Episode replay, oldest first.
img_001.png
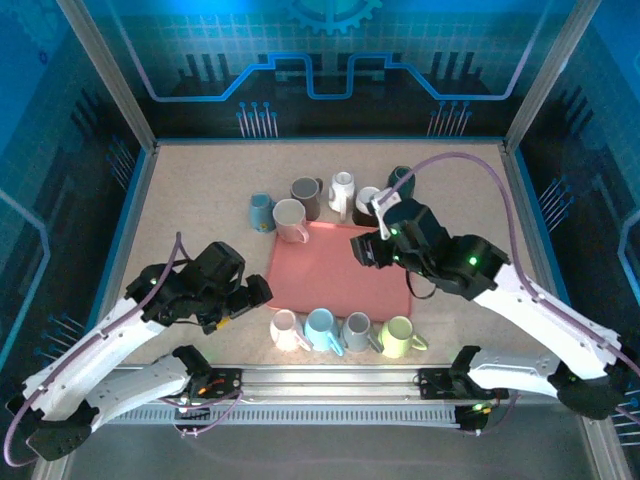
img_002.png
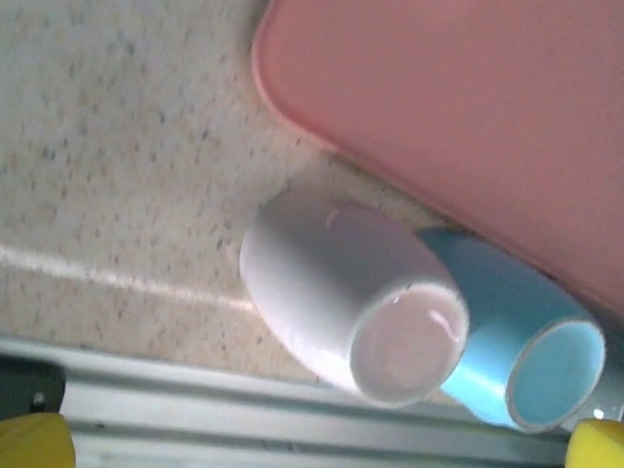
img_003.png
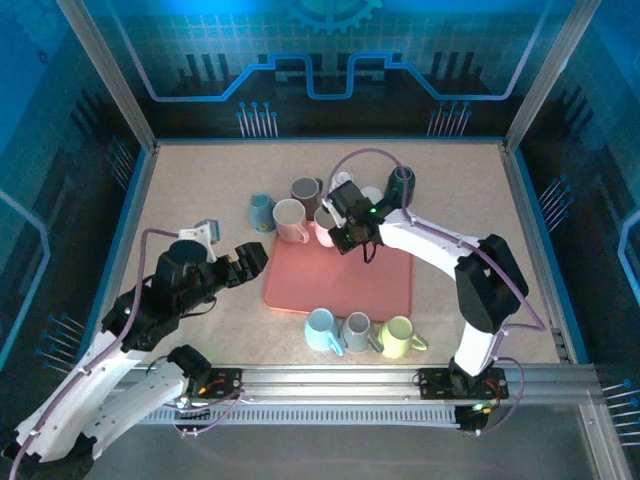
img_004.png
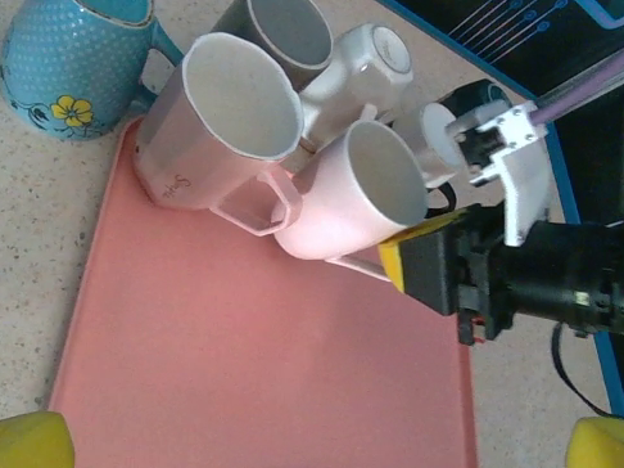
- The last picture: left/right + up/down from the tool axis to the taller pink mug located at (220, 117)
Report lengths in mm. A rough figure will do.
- Move the gripper 60 millimetres left and 12 millimetres up.
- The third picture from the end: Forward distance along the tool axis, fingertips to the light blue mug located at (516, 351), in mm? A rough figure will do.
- 102 millimetres from the fingertips.
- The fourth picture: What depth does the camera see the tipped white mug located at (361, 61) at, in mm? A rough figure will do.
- 402 millimetres from the camera.
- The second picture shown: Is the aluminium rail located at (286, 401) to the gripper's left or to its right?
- Left.
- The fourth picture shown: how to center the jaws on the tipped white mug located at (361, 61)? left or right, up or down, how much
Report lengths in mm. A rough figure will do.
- Translate 33 millimetres right and 32 millimetres up.
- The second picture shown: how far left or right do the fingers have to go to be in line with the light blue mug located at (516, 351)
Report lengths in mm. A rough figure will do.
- Looks like 83 millimetres right.
